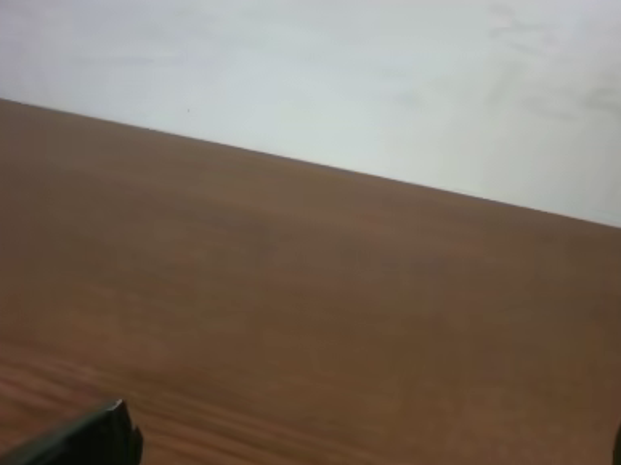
Between pixel (547, 161) and pixel (608, 283), what's closest to the camera?
=> pixel (608, 283)
Is pixel (498, 66) nearer than 800 mm to the camera or not? (yes/no)
=> Yes
how far away is pixel (610, 343) from the camera in this shot
(Unit: millimetres) Just the number.
=> 384
Depth-wise, pixel (355, 130) or pixel (546, 2): which comes first?
=> pixel (546, 2)
Compute the depth of pixel (523, 4) in camera coordinates. (Unit: millimetres) Just the number.
=> 494
Give the 3D distance separating pixel (355, 130) and pixel (547, 161). (Unit: millimetres) Just the number.
=> 222
